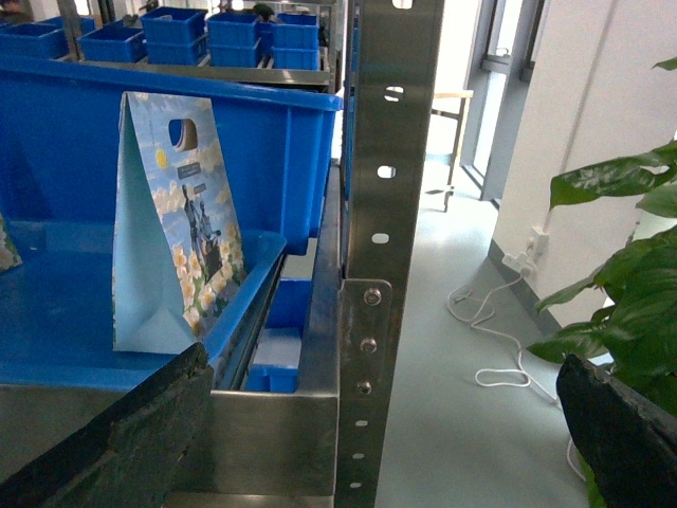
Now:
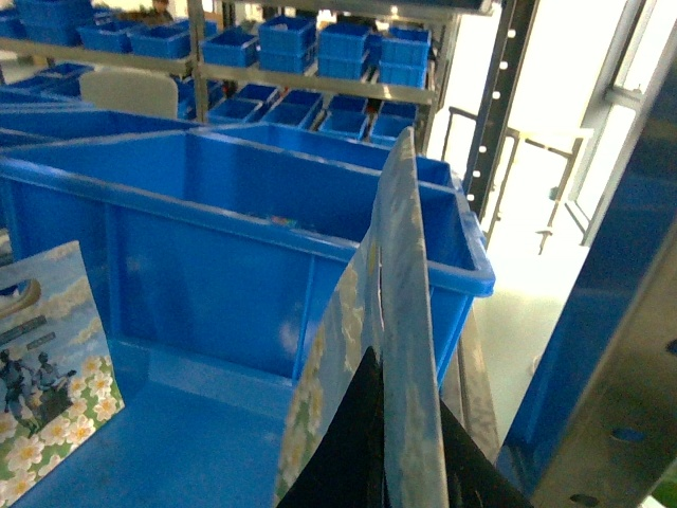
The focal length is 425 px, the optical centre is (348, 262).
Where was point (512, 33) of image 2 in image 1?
out of view
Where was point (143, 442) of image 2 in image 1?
[43, 280]
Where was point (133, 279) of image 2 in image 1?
[16, 148]
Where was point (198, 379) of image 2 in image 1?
[96, 240]
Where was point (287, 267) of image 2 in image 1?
hidden
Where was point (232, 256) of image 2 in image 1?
[110, 107]
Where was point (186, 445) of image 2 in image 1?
[88, 279]
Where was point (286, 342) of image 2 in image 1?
hidden
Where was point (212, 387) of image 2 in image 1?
[111, 245]
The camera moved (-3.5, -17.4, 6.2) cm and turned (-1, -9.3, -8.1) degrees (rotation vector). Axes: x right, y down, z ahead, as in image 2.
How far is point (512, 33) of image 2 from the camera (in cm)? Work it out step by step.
Same point in image 1: out of view, so can't triangulate
Estimated depth ≈ 69.2 cm
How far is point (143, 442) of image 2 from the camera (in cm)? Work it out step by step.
Same point in image 1: (43, 280)
Lens distortion: small
Without the rotation = (43, 280) rotated by (1, 9.3, 8.1) degrees = (138, 237)
Disparity in y = 237 - 442 = -205 px
Pixels from centre = 237 - 262 = -25 px
Depth = (focal length * move down - pixels from centre * move ahead) / disparity = (425 * (-17.4) - (-25) * 6.2) / (-205) = (-7395 - (-155)) / (-205) = -7240 / (-205) = 35.3 cm
